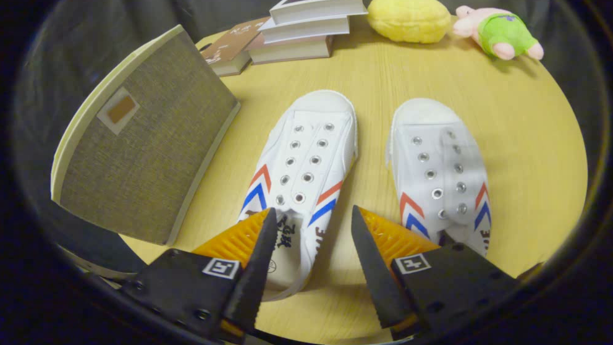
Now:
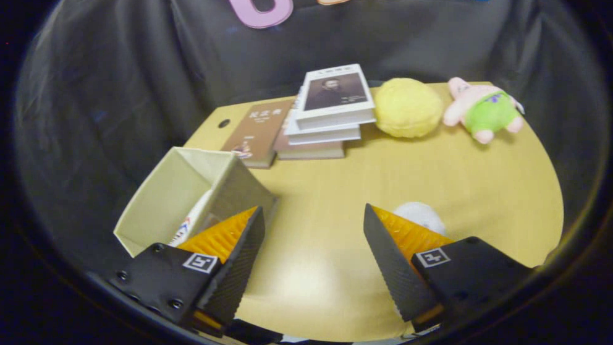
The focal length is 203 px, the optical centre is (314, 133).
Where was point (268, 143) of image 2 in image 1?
[241, 47]
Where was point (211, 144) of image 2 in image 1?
hidden
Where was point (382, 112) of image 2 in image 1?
[377, 8]
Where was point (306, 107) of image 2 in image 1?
[286, 2]
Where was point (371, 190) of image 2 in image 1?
[361, 92]
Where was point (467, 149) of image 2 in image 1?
[482, 67]
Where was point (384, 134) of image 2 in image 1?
[380, 37]
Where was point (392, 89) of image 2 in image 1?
out of view
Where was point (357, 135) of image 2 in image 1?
[346, 30]
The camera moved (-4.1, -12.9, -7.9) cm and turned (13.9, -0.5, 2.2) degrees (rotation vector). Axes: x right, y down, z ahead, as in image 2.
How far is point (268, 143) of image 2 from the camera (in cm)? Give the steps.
Same point in image 1: (241, 47)
Lens distortion: too large to triangulate
Depth by eye ≈ 48.1 cm
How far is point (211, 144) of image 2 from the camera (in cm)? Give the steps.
Same point in image 1: hidden, so can't triangulate
Depth by eye ≈ 63.6 cm
